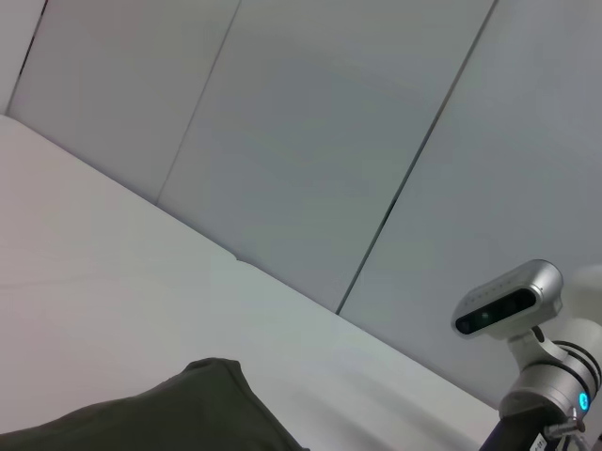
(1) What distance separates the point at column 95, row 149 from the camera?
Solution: Looks like 101.3 cm.
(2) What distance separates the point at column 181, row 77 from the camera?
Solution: Looks like 94.1 cm.
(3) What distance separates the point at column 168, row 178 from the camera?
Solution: Looks like 96.1 cm.
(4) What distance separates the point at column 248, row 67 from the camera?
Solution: Looks like 89.5 cm.
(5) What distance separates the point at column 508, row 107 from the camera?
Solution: Looks like 76.1 cm.
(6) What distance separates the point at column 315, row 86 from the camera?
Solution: Looks like 85.6 cm.
